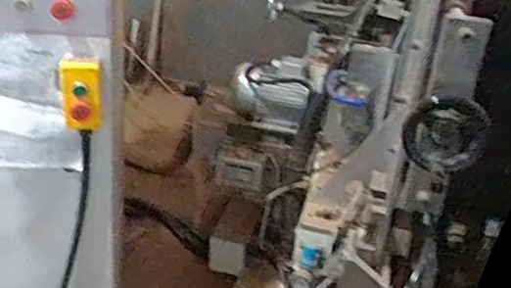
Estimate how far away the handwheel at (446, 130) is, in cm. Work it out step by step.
Endpoints: (402, 134), (488, 134)
Real size ~ 10.2 cm
Size in pixels = 488 - 402 = 86 px
Focal length ~ 550 px
Depth = focal length * real size / size in pixels = 550 * 10.2 / 86 = 65.2 cm
